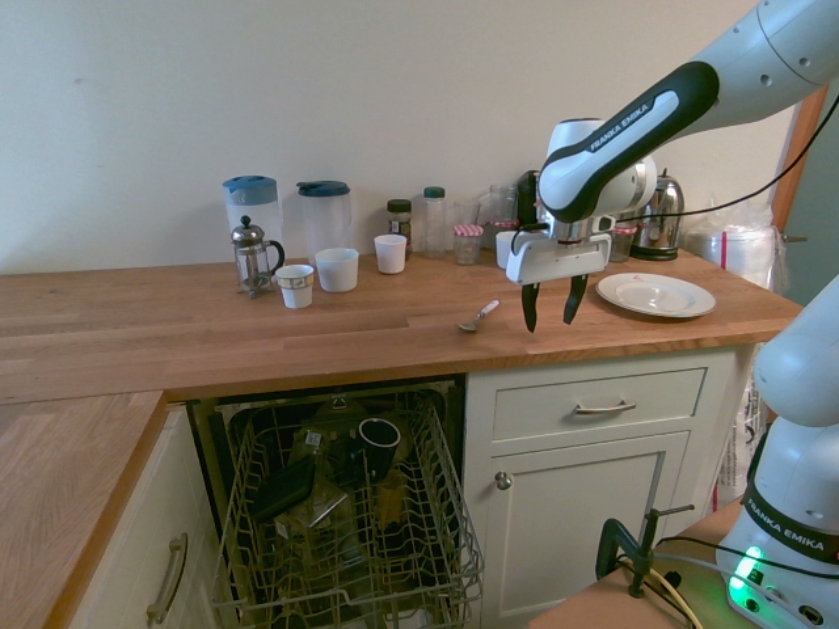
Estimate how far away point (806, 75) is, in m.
0.518
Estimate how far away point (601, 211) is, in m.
0.714
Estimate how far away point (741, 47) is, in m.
0.538
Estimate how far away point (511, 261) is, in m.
0.849
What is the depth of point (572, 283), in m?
0.933
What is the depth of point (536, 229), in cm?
84.0
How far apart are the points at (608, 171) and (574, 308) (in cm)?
34.2
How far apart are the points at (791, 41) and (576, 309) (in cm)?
51.2
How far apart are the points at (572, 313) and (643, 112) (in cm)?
41.6
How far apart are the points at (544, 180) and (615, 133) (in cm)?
11.1
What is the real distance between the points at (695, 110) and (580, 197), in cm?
16.1
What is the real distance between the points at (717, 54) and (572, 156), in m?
0.185
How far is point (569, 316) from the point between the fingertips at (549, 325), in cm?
4.2
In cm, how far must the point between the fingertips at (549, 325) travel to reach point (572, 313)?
4.6
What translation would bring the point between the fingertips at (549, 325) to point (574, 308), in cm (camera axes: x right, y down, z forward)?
4.3, -3.1, -0.5
